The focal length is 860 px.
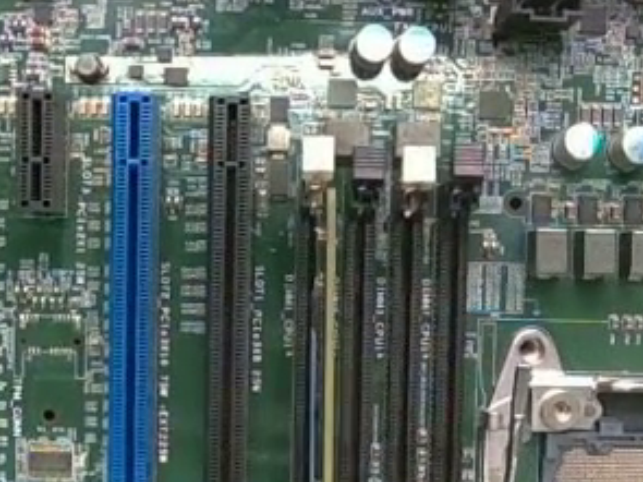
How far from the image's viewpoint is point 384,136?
0.193 meters

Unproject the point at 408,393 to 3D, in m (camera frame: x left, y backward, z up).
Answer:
(-0.019, -0.188, -0.034)

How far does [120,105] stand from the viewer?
180mm

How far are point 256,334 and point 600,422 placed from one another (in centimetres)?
7.9

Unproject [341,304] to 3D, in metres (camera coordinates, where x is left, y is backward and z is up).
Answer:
(-0.004, -0.188, -0.014)

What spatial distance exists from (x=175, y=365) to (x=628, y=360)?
0.101 m

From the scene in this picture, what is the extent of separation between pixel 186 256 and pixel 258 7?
5.7 cm

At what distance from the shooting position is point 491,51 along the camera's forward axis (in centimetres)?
19.6

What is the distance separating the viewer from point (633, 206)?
7.63 inches

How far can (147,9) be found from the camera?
0.630ft

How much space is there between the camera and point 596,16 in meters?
0.196

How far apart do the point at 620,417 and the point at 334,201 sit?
0.081 metres

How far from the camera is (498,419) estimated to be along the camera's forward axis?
0.617 feet

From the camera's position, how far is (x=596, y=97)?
0.196 metres

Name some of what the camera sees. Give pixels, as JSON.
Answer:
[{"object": "ram", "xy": [332, 387]}]
